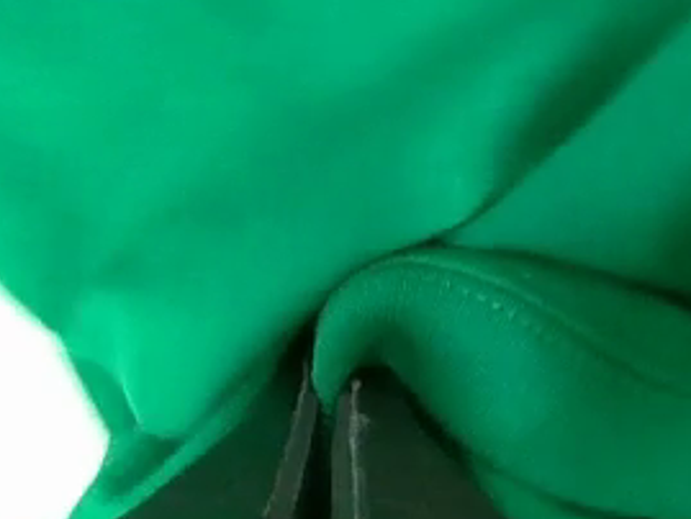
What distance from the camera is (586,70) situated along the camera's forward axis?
0.425 feet

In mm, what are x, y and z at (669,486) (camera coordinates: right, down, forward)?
(36, 25, 111)

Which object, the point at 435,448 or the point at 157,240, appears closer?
the point at 435,448

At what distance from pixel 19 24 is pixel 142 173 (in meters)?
0.03

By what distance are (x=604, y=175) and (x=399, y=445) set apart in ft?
0.15

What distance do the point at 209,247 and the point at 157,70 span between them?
0.03m

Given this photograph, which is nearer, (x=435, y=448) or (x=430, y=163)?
(x=435, y=448)

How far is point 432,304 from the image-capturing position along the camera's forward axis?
124 millimetres

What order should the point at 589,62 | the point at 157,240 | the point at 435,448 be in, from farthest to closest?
the point at 157,240, the point at 589,62, the point at 435,448

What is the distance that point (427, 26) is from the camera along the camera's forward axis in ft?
0.44

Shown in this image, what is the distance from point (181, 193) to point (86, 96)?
0.070 ft

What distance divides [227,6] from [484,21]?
0.04 m

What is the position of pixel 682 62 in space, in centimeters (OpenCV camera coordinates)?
(4.1, -2.4, 12.1)

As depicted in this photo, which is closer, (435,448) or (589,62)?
(435,448)

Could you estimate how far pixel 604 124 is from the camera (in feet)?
0.41

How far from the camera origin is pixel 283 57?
0.14m

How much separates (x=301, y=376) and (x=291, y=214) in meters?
0.03

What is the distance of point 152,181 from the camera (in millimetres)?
153

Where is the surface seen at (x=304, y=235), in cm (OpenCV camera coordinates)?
(-0.6, -0.3, 14.2)

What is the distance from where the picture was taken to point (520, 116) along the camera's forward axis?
0.433 ft

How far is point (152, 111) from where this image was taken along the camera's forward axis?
0.15 m

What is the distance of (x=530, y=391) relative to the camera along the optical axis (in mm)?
118

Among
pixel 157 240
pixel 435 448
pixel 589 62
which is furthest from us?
pixel 157 240
